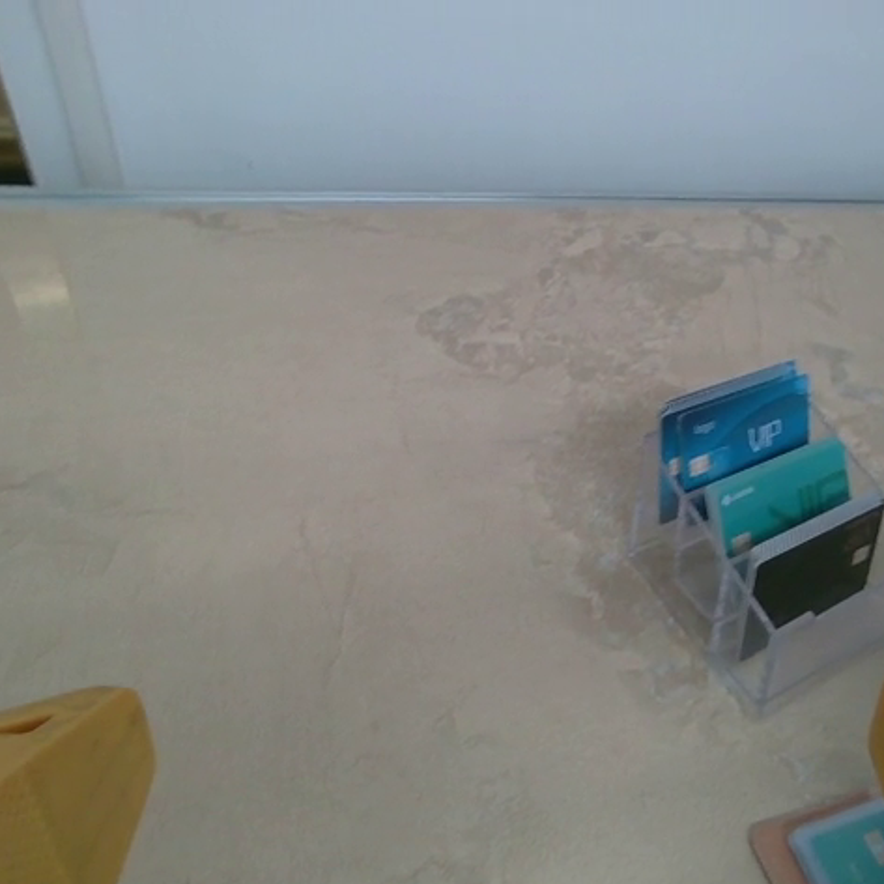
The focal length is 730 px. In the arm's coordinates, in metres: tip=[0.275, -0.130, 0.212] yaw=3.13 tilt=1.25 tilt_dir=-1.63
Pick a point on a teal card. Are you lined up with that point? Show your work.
Teal card: pixel (851, 851)
Where the gripper would land if lowered vertically: below the picture
Error right in the picture ~ 0.169 m
Error up in the picture ~ 0.047 m
Picture right, in the arm's axes = (cos(yaw), sin(yaw)) = (cos(3.13), sin(3.13)) = (-1.000, 0.012)
Picture up, in the arm's axes = (-sin(yaw), cos(yaw)) = (-0.012, -1.000)
Move = error right * picture right + error up * picture up = 0.169 * (-1.000, 0.012) + 0.047 * (-0.012, -1.000) = (-0.170, -0.045) m
New position = tip + move = (0.275, -0.130) + (-0.170, -0.045) = (0.105, -0.175) m
Length of the move = sqrt((-0.170)**2 + (-0.045)**2) = 0.176 m
Lined up (within 0.02 m)? 0.176 >= 0.02, so no
